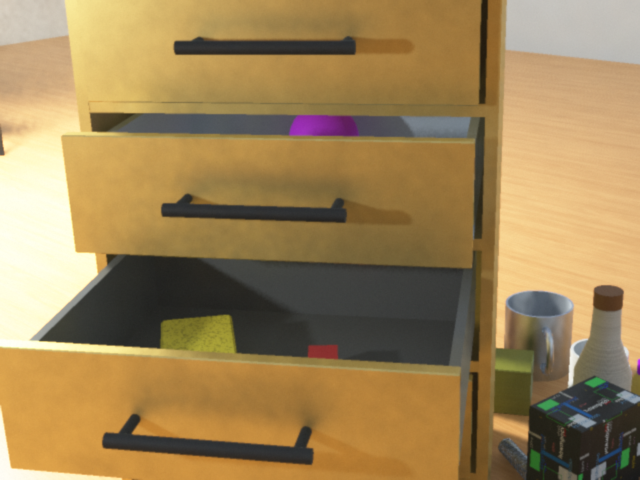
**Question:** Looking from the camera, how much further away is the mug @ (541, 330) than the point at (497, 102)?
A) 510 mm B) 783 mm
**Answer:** A

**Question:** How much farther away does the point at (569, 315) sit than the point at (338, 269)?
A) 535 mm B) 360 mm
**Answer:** B

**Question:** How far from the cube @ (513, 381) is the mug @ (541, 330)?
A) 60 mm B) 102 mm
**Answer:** B

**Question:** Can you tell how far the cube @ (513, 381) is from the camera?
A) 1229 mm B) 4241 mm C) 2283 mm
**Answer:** A

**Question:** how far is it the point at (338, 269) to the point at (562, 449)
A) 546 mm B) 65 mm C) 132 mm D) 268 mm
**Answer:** D

